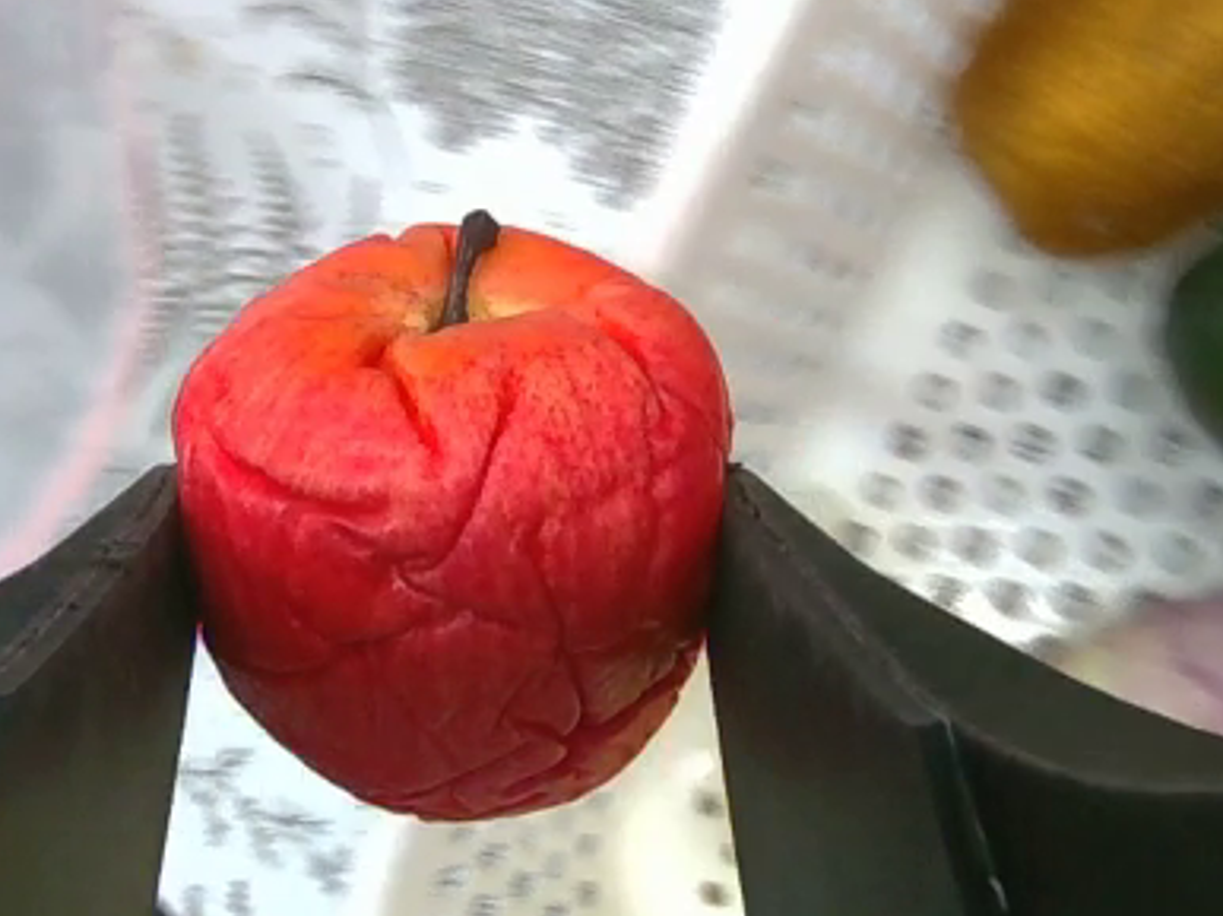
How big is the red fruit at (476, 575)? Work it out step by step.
Actual size ≈ 6.6 cm
Endpoints: (416, 230), (518, 814)
Size in pixels = √((518 − 416)² + (814 − 230)²) = 593 px
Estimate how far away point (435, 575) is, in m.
0.12
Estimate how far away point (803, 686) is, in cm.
10.5
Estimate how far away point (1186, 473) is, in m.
0.23
